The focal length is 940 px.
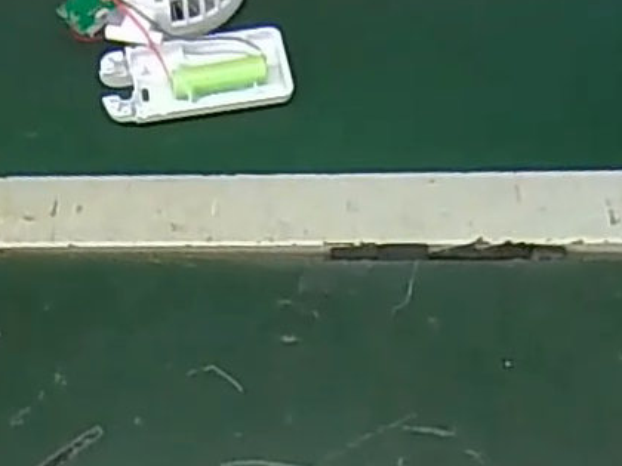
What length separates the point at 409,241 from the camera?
0.43 m

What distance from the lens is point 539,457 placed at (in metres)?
0.38

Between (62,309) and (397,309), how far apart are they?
14.9 cm

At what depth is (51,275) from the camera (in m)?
0.42

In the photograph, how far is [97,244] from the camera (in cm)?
42.6

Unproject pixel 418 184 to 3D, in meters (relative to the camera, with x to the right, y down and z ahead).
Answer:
(0.050, -0.023, 0.444)

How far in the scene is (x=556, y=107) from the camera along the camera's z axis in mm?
543

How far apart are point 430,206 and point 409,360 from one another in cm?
7.6

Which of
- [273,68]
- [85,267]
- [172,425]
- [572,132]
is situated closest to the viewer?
[172,425]

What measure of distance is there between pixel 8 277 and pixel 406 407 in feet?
0.61

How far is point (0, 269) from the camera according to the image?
417mm

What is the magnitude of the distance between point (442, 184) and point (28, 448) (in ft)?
0.72

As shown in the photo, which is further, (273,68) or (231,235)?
(273,68)

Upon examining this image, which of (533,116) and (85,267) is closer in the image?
(85,267)

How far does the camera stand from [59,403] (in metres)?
0.38

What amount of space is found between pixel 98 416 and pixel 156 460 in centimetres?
3.2

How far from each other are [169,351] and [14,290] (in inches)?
3.06

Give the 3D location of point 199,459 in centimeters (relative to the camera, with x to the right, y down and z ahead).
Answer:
(-4.5, 9.1, 37.4)

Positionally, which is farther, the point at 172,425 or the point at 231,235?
the point at 231,235

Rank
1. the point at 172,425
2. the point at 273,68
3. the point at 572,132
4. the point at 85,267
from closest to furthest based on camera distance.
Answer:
1. the point at 172,425
2. the point at 85,267
3. the point at 273,68
4. the point at 572,132

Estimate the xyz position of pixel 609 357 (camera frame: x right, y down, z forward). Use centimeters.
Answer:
(12.6, 5.3, 41.1)

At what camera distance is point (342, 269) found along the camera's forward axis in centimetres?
42.7

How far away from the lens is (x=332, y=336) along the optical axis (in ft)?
1.34
